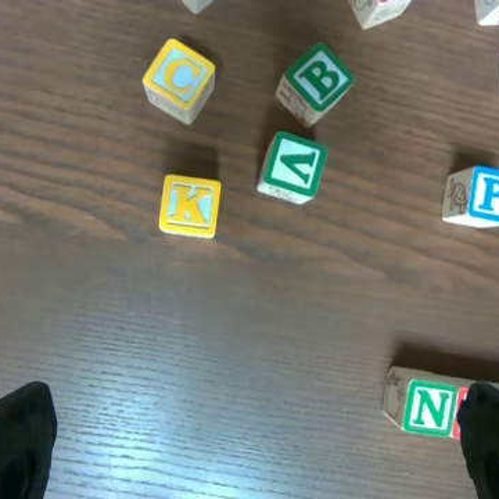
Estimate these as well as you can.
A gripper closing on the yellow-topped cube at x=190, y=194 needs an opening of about 3 cm.
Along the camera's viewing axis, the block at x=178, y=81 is 24 cm out.
